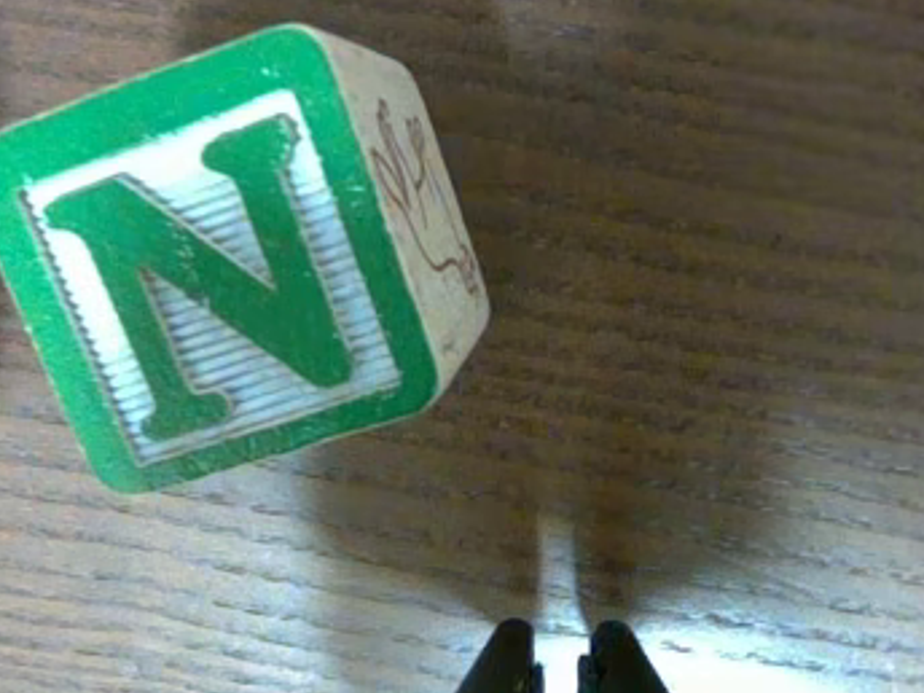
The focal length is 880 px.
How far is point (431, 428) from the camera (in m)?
0.099
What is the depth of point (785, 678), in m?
0.104
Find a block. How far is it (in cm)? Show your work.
Pixel: (216, 210)
Edge pixels: (168, 69), (306, 445)
Size in pixels = sqrt((306 - 168)^2 + (445 - 69)^2) = 401 px
Real size: about 2.9 cm
Depth = focal length * real size / size in pixels = 880 * 2.9 / 401 = 6.4 cm
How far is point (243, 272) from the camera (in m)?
0.065
